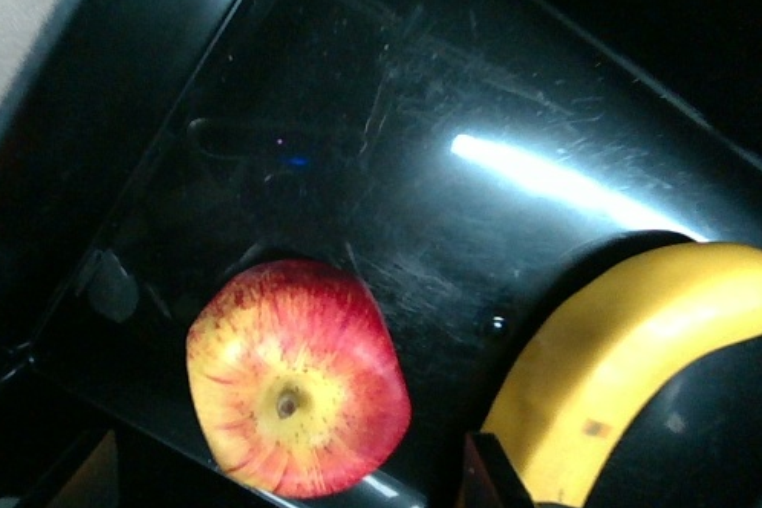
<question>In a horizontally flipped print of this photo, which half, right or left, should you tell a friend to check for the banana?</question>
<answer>Left.</answer>
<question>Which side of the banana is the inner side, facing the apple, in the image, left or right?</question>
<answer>Left.</answer>
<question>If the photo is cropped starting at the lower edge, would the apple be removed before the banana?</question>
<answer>Yes.</answer>
